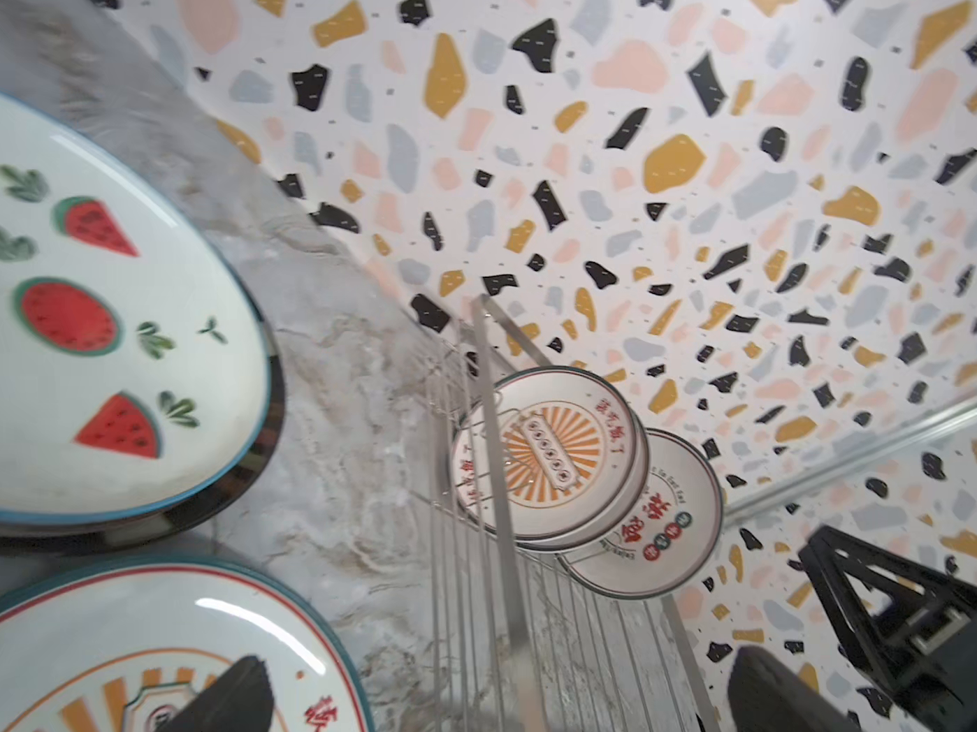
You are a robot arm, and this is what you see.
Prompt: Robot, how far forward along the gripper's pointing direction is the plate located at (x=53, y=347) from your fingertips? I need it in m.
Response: 0.131 meters

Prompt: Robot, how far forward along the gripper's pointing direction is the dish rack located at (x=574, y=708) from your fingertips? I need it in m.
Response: 0.217 meters

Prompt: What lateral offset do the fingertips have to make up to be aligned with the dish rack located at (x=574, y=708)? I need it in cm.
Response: right by 7.2 centimeters

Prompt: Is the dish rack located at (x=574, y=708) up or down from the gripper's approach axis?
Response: down

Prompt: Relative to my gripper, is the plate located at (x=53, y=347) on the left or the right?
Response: left

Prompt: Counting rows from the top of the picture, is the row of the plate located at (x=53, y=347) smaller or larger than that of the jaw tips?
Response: smaller

